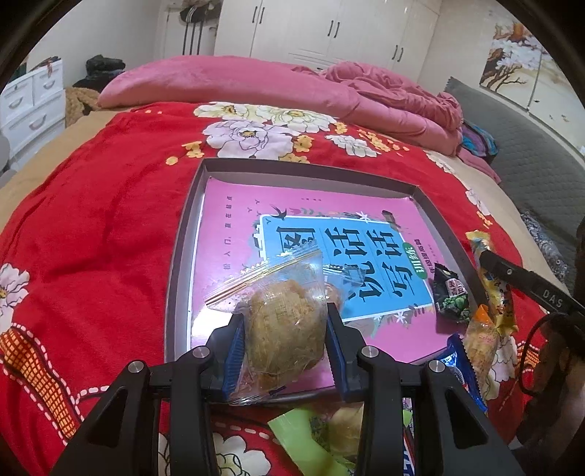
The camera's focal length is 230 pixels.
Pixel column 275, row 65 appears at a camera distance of 0.53 m.
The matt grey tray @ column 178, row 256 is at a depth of 0.15 m.
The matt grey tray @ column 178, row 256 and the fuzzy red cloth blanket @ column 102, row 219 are 0.11 m apart.
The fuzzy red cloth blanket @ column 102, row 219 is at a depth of 0.17 m.
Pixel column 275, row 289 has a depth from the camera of 0.11 m.
